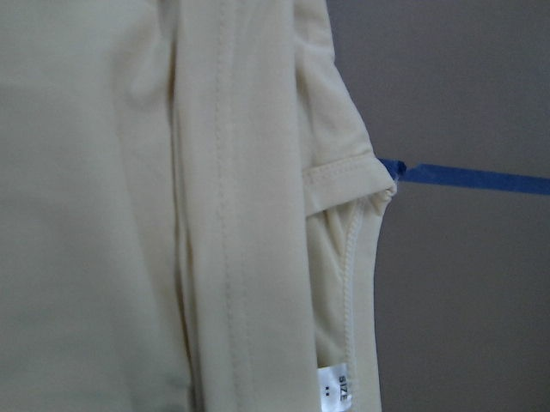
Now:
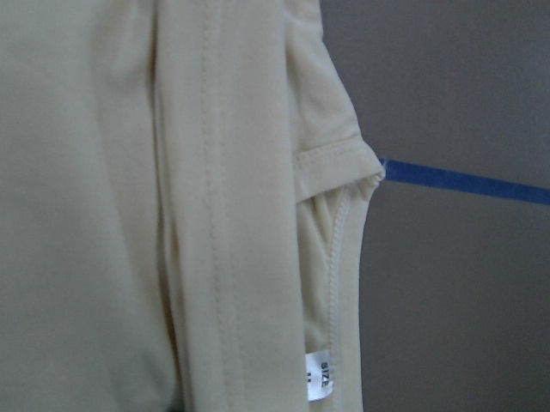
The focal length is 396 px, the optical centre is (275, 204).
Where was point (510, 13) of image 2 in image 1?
[529, 18]
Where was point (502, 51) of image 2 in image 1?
[525, 56]
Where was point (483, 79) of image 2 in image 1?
[507, 84]
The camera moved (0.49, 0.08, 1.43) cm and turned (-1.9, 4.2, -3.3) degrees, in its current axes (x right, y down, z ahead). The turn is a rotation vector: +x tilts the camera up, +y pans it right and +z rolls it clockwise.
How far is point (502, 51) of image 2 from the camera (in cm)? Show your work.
Same point in image 1: (525, 56)
Lens distortion: small
With the camera's turn undone = (525, 56) rotated by (1.9, -4.2, 3.3) degrees = (497, 61)
Disparity in y = 61 - 51 = 10 px
Pixels from centre = 61 - 204 = -143 px
Depth = (focal length * move down - pixels from centre * move ahead) / disparity = (396 * 0.08 - (-143) * 1.43) / 10 = (31.68 - (-204.49)) / 10 = 236.17 / 10 = 23.6 cm
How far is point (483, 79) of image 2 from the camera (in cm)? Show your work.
Same point in image 1: (507, 84)
Lens distortion: small
With the camera's turn undone = (507, 84) rotated by (1.9, -4.2, 3.3) degrees = (478, 87)
Disparity in y = 87 - 79 = 8 px, too small to triangulate
Estimated depth ~ 23.2 cm
